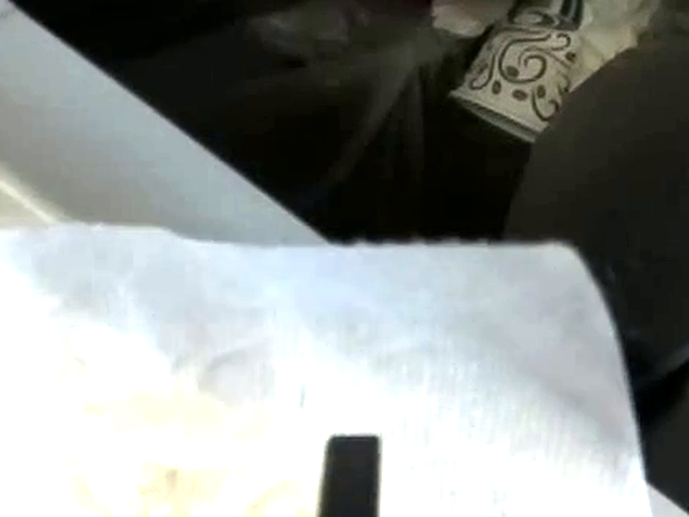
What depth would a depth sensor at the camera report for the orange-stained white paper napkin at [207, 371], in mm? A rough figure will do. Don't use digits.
One hundred ninety-five millimetres.
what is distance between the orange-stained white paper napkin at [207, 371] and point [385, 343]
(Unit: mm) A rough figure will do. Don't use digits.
Thirty-five millimetres.
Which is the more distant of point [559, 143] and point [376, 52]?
Point [376, 52].
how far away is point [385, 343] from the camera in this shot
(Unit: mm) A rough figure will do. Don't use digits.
One hundred seventy-five millimetres.
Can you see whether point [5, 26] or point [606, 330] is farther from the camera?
Point [5, 26].
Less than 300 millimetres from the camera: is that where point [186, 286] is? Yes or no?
Yes.
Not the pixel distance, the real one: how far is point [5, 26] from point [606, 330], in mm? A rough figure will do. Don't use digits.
One hundred twenty-three millimetres.
